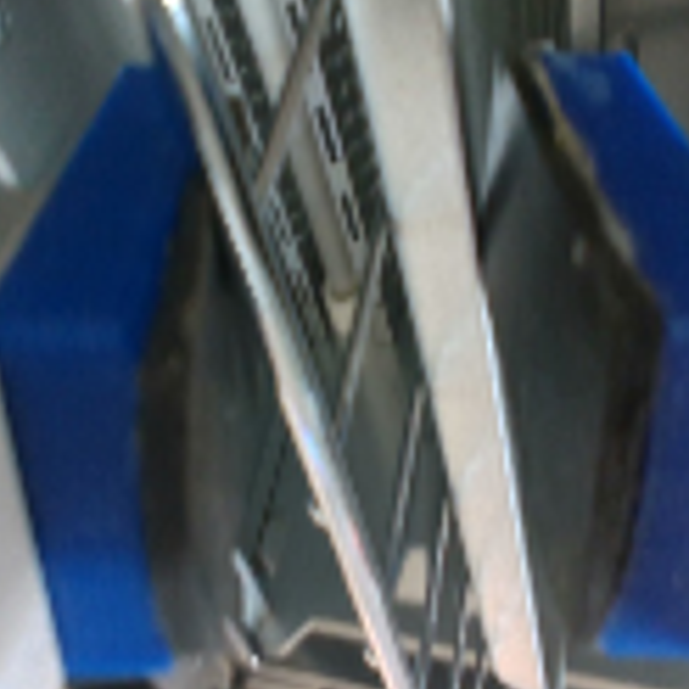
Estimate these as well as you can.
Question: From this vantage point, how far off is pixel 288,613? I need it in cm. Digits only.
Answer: 20.5

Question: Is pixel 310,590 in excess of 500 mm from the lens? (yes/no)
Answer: No

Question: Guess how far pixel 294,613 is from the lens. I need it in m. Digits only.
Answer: 0.204

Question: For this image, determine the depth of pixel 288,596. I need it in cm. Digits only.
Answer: 20.6

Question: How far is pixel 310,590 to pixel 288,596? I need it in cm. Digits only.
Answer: 0.7

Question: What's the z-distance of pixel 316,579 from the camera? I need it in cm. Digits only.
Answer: 20.5

